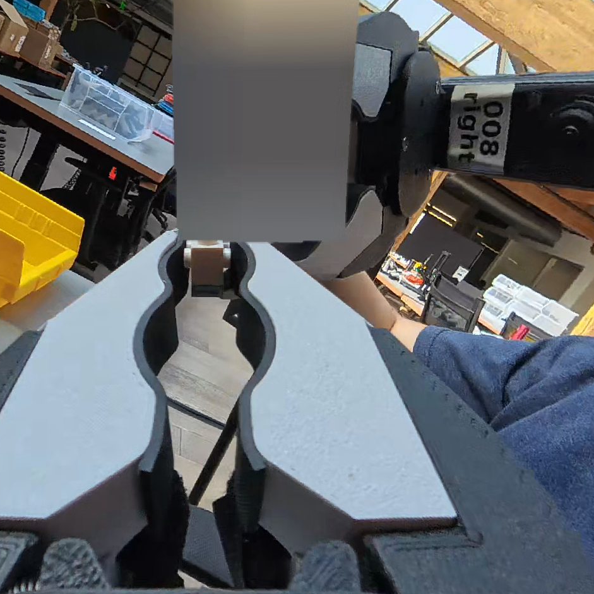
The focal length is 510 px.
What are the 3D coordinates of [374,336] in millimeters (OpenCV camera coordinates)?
(13, 7, 97)

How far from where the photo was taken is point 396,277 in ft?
13.14

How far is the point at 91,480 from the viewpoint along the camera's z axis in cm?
6.6

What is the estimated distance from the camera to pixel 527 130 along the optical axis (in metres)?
0.23

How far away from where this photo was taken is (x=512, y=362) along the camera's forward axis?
471 mm

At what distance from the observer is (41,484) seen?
6.4 centimetres

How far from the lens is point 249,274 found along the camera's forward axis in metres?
0.11

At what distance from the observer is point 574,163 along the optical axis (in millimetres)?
225

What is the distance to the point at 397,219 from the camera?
252 mm

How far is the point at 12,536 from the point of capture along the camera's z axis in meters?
0.06
